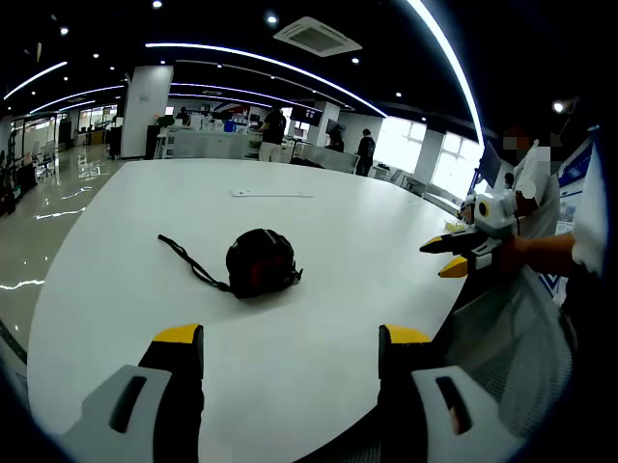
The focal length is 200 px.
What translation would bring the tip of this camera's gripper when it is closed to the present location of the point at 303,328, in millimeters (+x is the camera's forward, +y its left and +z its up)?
(117, 0, -56)

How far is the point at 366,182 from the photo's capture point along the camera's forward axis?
1425 millimetres

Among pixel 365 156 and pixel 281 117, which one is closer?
pixel 281 117

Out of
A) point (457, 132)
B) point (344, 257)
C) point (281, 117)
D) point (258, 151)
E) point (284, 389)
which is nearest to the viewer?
point (284, 389)

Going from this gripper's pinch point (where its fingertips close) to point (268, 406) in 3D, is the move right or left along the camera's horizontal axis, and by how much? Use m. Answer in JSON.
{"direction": "left", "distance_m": 0.033}

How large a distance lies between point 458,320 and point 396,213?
2.098 feet

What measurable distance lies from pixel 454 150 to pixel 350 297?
6102mm

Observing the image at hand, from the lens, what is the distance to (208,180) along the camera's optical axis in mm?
639

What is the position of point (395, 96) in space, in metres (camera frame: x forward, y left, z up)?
(4.292, -2.657, 3.890)

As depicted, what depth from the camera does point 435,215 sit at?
3.735 feet

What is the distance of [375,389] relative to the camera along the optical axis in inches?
6.54

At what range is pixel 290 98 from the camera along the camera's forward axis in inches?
241.60

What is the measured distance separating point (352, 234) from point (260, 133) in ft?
10.156

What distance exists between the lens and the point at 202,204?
468 mm

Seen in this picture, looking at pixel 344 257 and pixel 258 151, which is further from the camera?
pixel 258 151

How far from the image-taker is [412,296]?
33.1cm

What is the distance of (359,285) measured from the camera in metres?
0.332

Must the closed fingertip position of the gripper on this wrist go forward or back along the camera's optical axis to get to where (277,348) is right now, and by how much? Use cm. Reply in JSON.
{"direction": "forward", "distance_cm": 8.3}

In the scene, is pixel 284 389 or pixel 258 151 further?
pixel 258 151

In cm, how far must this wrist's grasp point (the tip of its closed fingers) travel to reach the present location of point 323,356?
11.8

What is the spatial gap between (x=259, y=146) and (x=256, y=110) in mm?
3962

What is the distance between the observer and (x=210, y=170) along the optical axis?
0.770m

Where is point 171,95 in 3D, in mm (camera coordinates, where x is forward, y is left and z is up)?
(4542, 4297, 4636)

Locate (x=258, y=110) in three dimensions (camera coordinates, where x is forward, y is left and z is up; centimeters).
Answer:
(584.3, 143.0, 421.0)

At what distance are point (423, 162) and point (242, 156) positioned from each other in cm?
557.2

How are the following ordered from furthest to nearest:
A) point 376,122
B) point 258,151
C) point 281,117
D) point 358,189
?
point 376,122 → point 258,151 → point 281,117 → point 358,189

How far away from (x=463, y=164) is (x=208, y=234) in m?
6.020
